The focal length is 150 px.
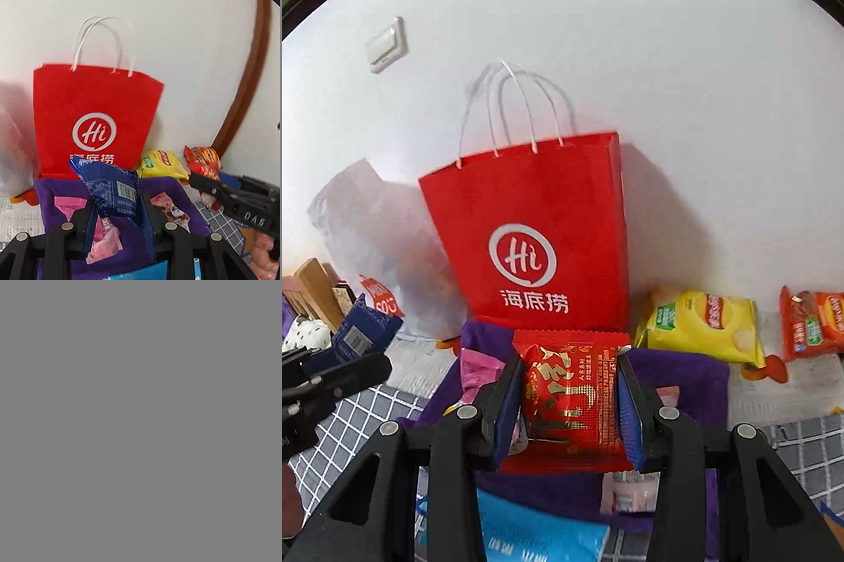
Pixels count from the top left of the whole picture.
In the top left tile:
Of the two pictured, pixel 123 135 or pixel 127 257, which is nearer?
pixel 127 257

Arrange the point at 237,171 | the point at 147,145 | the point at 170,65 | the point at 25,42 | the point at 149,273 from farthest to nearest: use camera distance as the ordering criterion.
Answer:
the point at 237,171, the point at 147,145, the point at 170,65, the point at 25,42, the point at 149,273

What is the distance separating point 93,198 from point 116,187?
1.8 centimetres

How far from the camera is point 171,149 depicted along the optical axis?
0.57 metres

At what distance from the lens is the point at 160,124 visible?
482mm

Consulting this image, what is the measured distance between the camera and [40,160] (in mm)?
262

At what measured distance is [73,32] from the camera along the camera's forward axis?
23.4 centimetres

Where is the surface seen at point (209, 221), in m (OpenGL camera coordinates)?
(0.199, -0.213, -0.349)

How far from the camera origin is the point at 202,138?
0.62 metres

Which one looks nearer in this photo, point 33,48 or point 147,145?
point 33,48

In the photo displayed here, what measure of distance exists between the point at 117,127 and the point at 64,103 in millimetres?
109

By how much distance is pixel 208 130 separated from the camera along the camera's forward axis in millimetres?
612

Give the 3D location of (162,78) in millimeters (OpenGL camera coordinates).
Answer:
(64, 168, -390)

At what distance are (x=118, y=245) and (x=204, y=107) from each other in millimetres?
507

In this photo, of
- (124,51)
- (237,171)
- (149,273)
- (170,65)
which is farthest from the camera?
(237,171)

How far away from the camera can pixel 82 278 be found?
144 mm

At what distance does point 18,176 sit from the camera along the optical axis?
0.24 m

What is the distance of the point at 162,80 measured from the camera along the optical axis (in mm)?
395

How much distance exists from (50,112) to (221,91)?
563 millimetres

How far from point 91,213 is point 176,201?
13.32 inches

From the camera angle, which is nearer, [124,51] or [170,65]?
[124,51]

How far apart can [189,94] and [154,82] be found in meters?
0.24

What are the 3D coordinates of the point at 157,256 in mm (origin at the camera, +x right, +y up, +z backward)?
(11, -56, -59)
